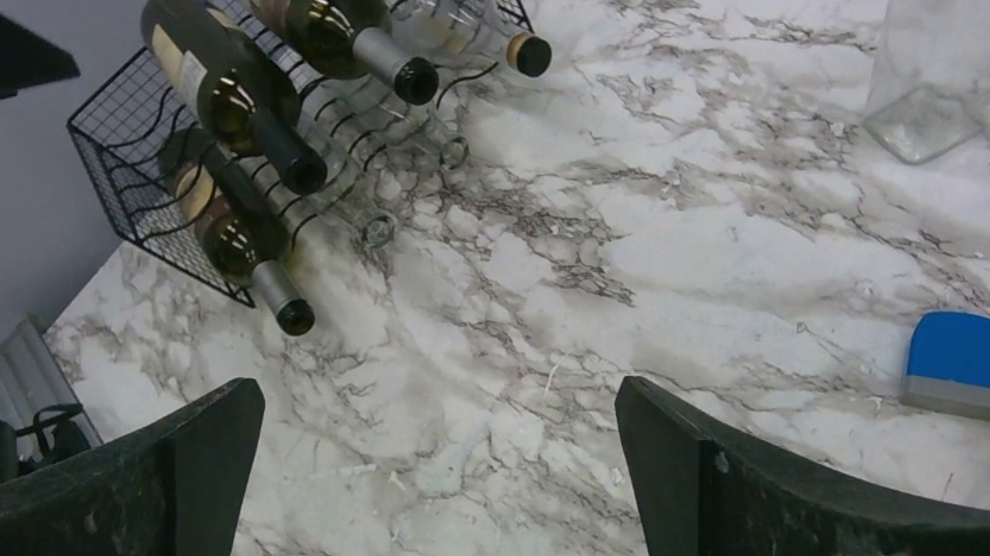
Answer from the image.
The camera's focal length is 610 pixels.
Q: If pixels are streamed from the bottom row upward, does the wine bottle located at column 239, row 95 arrive before the labelled bottle located at column 243, row 235?
A: No.
Q: If you push the labelled bottle located at column 243, row 235 sideways from its left side, as seen from the camera, does it move away from the gripper or toward the gripper?
A: Toward the gripper.
Q: Is the strip of image to the left of the labelled bottle located at column 243, row 235 wider than the strip to its right?
A: No.
Q: Suppose a fan blew on the wine bottle located at column 239, row 95 from the side that faces the centre of the picture. Which way would it get pushed, left or right?
A: Left.
Q: If this photo were mirrored left to right, would the wine bottle located at column 239, row 95 end up on the right half?
A: Yes.
